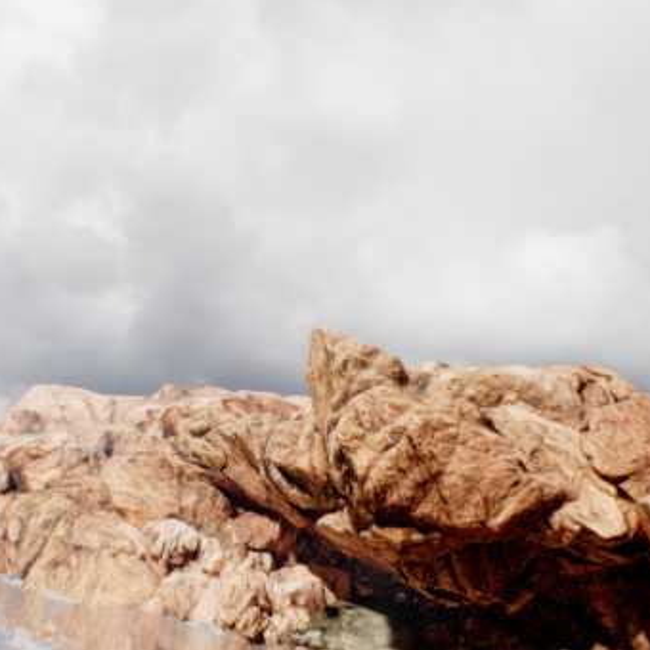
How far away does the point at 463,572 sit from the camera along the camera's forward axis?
73530mm

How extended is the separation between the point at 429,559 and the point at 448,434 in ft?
56.8

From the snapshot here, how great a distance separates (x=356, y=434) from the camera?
7016 centimetres

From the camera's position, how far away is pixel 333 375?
78745mm

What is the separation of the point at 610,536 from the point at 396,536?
76.4 feet

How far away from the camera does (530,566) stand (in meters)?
74.8

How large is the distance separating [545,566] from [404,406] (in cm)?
2604

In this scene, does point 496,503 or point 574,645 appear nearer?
point 496,503

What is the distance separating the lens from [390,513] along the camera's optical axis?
68396 millimetres

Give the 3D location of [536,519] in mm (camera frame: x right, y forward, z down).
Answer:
(22782, 70204, 22088)

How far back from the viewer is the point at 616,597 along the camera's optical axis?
80659 millimetres

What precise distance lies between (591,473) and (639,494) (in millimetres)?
5007

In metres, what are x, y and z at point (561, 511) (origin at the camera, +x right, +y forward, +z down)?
(25.42, 70.50, 21.21)

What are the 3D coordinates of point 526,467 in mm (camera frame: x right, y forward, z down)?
(21759, 70744, 16443)

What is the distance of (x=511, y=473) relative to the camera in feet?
222

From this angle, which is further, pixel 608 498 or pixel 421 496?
pixel 608 498

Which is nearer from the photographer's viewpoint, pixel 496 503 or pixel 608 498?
pixel 496 503

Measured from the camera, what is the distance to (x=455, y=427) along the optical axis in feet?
229

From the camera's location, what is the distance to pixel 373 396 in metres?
73.3

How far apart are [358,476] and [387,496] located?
3.68 m

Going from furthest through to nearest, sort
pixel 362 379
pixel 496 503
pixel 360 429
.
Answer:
pixel 362 379
pixel 360 429
pixel 496 503

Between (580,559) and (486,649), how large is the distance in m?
16.7

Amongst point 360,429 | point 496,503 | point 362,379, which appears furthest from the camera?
point 362,379
